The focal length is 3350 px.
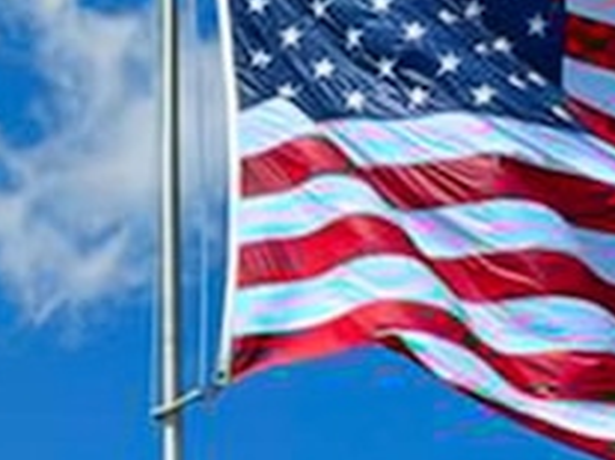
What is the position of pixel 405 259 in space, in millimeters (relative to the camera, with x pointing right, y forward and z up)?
(670, 22967, -204)

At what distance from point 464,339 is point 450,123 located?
2.12 meters

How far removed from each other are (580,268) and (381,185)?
62.8 inches

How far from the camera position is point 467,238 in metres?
23.7

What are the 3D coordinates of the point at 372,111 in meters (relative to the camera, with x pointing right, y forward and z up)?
(0.47, 24.06, 0.85)

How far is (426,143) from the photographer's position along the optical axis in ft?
78.9

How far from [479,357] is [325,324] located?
1201 mm

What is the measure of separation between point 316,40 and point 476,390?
10.5 ft

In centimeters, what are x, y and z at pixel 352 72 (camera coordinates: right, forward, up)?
(32, 2421, 114)

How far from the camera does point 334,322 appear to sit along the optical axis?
2242cm

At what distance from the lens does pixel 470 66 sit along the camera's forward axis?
2488 centimetres

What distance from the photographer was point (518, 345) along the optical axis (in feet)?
76.3

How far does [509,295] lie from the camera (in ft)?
77.1

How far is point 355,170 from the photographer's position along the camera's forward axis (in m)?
23.5

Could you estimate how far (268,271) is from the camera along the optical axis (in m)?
22.5

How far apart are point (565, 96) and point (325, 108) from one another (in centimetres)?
239

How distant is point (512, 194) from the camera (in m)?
24.2

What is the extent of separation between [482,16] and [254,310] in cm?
406
